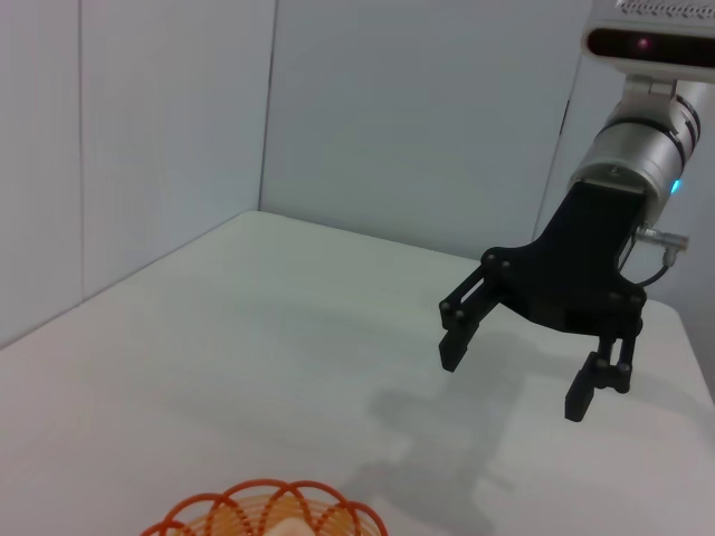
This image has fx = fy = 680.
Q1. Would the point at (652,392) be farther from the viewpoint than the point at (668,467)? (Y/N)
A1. Y

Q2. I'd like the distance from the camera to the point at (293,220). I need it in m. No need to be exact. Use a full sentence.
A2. The estimated depth of the point at (293,220) from the camera is 0.97 m.

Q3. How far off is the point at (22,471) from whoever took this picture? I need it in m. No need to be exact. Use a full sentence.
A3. Seen from the camera, the point at (22,471) lies at a depth of 0.43 m.

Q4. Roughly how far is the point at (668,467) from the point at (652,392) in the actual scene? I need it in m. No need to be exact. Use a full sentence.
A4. The actual distance between the point at (668,467) and the point at (652,392) is close to 0.12 m.

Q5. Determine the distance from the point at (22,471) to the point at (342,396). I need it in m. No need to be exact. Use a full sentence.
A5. A straight line from the point at (22,471) to the point at (342,396) would be 0.24 m long.

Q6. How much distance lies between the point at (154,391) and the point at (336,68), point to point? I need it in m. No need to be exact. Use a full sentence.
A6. Measured point to point, the point at (154,391) and the point at (336,68) are 0.53 m apart.

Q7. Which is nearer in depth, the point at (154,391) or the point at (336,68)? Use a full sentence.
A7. Of the point at (154,391) and the point at (336,68), nearest the camera position is the point at (154,391).

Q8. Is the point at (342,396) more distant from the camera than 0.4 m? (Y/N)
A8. Y

